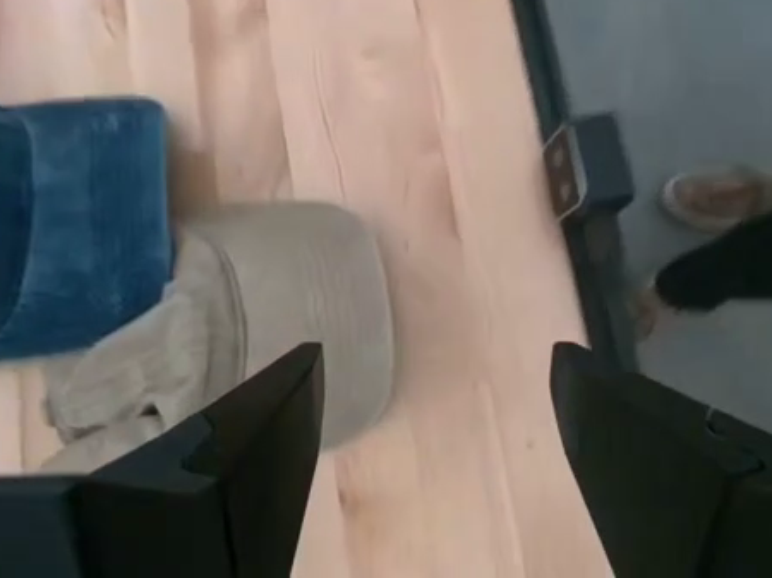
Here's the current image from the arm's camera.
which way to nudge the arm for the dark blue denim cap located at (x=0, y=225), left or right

left

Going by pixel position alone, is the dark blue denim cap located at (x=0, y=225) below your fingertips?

no

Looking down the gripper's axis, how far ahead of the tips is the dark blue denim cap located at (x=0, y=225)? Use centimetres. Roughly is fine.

20 centimetres

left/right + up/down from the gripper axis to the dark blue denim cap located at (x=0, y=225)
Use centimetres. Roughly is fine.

left by 23 centimetres; down by 2 centimetres

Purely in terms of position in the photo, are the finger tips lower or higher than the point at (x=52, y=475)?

higher

